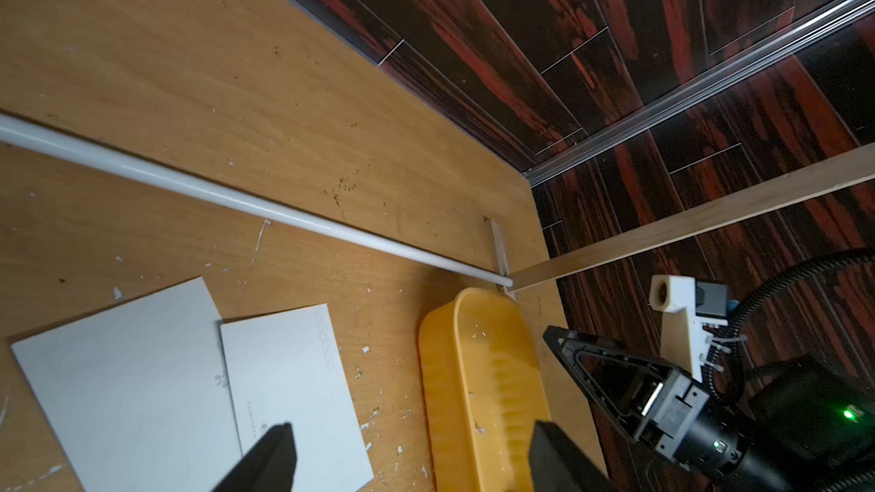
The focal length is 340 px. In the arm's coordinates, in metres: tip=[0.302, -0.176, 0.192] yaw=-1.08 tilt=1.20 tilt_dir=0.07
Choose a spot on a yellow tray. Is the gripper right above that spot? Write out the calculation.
Yellow tray: at (486, 403)
Spot straight below the gripper: (188, 456)
Offset right in the image ~ 0.322 m
Offset up in the image ~ 0.058 m
Image right, in the arm's axes = (cos(yaw), sin(yaw)) = (cos(-1.08), sin(-1.08)) = (0.471, -0.882)
Image up, in the arm's axes = (-sin(yaw), cos(yaw)) = (0.882, 0.471)
Move = offset right * image right + offset up * image up = 0.322 * (0.471, -0.882) + 0.058 * (0.882, 0.471) = (0.203, -0.257) m
Goal = tip + move = (0.302, -0.176) + (0.203, -0.257) = (0.505, -0.433) m
Length of the move = sqrt(0.203**2 + (-0.257)**2) = 0.328 m
Lined up (within 0.02 m)? 0.328 >= 0.02, so no
